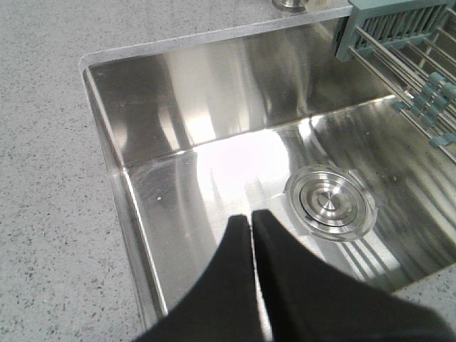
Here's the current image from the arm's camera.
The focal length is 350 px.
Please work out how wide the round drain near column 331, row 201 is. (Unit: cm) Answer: 12.8 cm.
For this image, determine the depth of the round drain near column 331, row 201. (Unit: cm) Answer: 52.1 cm.
